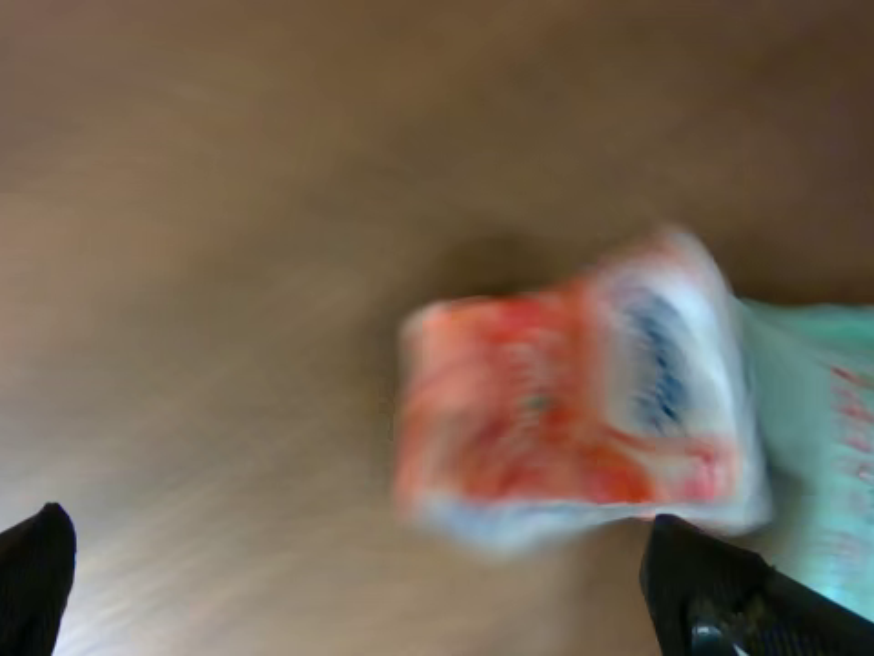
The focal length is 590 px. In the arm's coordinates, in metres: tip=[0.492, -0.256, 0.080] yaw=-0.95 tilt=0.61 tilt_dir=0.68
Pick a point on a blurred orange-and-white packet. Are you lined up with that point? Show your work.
Blurred orange-and-white packet: pixel (574, 420)
Where the gripper would land if lowered vertically: (372, 493)
Error right in the image ~ 0.052 m
Error up in the image ~ 0.021 m
Image right, in the arm's axes = (cos(yaw), sin(yaw)) = (cos(-0.95), sin(-0.95)) = (0.582, -0.813)
Image up, in the arm's axes = (-sin(yaw), cos(yaw)) = (0.813, 0.582)
Move = error right * image right + error up * image up = 0.052 * (0.582, -0.813) + 0.021 * (0.813, 0.582) = (0.047, -0.030) m
Goal = tip + move = (0.492, -0.256) + (0.047, -0.030) = (0.539, -0.286) m
Distance to move = sqrt(0.047**2 + (-0.030)**2) = 0.056 m
Lined up (within 0.02 m)? 0.056 >= 0.02, so no
